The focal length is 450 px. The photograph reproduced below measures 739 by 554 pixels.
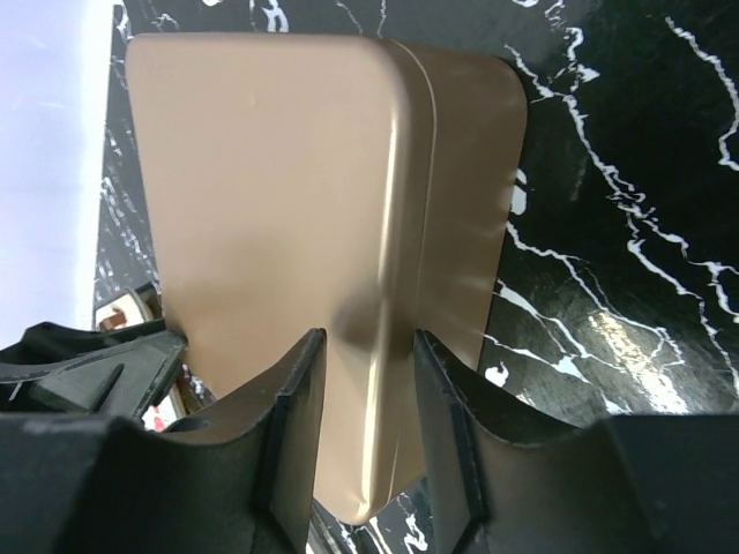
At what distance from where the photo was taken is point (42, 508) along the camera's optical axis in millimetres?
30

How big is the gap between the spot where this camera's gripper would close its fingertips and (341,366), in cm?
1.9

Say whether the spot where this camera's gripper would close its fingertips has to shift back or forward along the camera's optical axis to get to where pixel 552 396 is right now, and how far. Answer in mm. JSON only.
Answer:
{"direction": "forward", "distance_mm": 28}

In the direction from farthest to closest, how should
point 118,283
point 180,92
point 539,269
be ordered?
point 118,283, point 180,92, point 539,269

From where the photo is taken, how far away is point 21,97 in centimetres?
43.1

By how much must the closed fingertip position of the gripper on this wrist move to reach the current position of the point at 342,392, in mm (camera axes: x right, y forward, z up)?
(-10, 16, -21)

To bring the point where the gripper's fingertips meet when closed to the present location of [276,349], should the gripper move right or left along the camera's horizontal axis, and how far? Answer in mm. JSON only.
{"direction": "left", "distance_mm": 40}

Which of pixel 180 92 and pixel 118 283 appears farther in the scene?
pixel 118 283

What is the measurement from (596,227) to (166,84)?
0.598ft

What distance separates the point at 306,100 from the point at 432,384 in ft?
0.300

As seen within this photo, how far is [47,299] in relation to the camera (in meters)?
0.716

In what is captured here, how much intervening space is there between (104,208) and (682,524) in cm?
63.5

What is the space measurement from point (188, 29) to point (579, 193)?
0.931 feet

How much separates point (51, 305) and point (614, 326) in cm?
84.3

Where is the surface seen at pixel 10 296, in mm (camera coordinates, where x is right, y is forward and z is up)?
(-537, 660, -21)

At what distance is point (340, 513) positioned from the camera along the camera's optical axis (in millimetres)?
189

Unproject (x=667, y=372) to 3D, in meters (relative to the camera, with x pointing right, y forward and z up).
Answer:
(0.095, 0.145, -0.029)

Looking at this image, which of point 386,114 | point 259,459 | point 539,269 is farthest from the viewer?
point 539,269

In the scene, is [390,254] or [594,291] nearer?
[390,254]

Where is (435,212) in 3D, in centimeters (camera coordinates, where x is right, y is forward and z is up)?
(1.8, 13.5, 2.1)

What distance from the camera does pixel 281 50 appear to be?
0.457 feet

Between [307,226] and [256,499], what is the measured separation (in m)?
0.102

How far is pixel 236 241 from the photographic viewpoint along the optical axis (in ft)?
0.624

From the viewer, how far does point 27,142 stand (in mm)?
472

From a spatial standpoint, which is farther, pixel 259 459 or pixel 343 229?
pixel 343 229

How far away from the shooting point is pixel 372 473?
0.550 feet

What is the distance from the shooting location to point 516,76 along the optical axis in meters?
0.153
